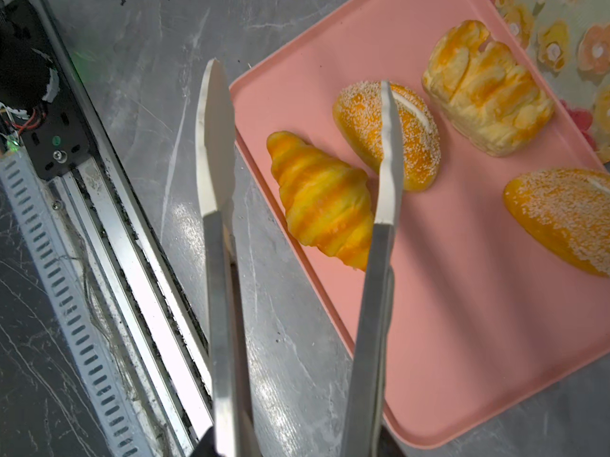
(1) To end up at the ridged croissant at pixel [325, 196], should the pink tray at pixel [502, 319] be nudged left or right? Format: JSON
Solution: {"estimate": "left"}
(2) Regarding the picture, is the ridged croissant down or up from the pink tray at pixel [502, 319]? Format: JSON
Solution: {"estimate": "up"}
